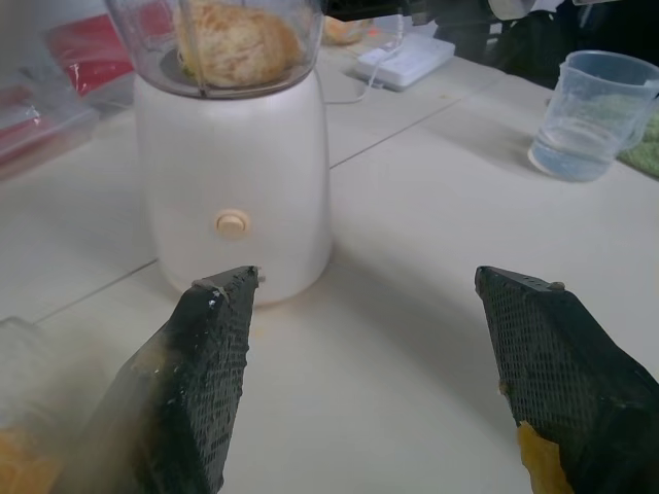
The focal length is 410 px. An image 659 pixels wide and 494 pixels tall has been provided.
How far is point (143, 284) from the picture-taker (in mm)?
310

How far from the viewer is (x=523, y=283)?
0.084 metres

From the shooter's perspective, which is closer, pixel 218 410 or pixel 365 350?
pixel 218 410

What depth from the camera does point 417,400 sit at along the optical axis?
0.242 meters

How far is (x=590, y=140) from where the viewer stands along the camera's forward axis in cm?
41.6

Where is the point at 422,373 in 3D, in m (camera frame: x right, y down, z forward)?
(0.059, 0.079, 0.257)

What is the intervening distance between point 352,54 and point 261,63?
511mm

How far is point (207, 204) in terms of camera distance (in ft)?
0.782

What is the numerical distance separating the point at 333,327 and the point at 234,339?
20.4cm

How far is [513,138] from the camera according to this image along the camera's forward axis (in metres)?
0.503

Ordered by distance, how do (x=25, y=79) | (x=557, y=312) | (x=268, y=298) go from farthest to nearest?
(x=25, y=79) → (x=268, y=298) → (x=557, y=312)

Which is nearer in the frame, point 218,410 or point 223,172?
point 218,410

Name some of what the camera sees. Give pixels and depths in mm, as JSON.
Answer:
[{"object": "small round knob", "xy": [234, 221], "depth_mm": 243}]

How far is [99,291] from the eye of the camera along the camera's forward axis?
0.995 ft

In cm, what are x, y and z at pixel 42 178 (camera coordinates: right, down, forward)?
(-28.9, -7.2, 40.2)

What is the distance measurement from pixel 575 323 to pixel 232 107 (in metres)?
0.191

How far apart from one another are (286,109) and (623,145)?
0.396 meters

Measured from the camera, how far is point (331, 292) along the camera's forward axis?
12.12 inches
